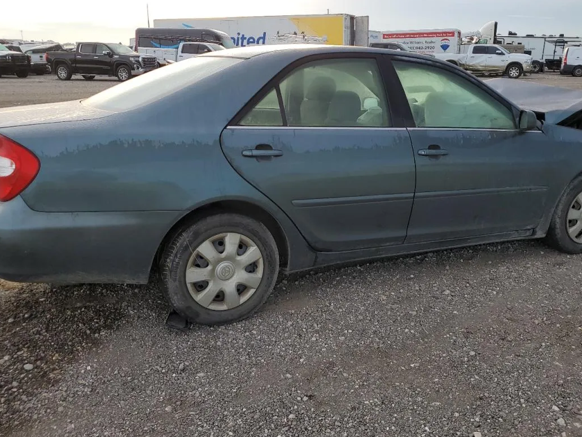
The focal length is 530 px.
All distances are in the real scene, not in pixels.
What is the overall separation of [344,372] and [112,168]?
154 centimetres

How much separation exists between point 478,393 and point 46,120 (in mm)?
2551

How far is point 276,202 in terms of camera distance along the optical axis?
2976 mm

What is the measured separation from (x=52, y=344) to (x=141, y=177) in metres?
1.02

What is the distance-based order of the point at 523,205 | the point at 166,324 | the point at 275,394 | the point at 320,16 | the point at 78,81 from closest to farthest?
1. the point at 275,394
2. the point at 166,324
3. the point at 523,205
4. the point at 78,81
5. the point at 320,16

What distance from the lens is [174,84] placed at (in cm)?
304

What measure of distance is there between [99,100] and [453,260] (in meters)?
2.73

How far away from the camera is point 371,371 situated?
8.69 feet

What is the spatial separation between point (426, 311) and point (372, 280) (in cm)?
53

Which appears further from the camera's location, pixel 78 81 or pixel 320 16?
pixel 320 16

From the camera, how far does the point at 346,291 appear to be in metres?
3.51

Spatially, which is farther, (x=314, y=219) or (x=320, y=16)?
(x=320, y=16)

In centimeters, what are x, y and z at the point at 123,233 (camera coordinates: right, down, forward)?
(-85, 7, 272)

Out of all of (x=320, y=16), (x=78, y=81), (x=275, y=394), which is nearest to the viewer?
(x=275, y=394)

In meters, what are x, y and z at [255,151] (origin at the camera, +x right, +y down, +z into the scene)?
(-0.19, -0.37, 2.89)

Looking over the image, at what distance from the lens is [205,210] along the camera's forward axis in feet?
9.54

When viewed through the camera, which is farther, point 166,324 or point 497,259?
point 497,259

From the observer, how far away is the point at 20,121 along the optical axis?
9.14ft

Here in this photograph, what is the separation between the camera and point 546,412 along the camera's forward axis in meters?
2.33

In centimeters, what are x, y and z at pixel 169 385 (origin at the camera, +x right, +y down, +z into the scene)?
(-58, 80, 257)

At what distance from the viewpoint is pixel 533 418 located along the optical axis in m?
2.30

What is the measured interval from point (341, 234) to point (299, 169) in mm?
529

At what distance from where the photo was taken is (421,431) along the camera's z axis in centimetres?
224
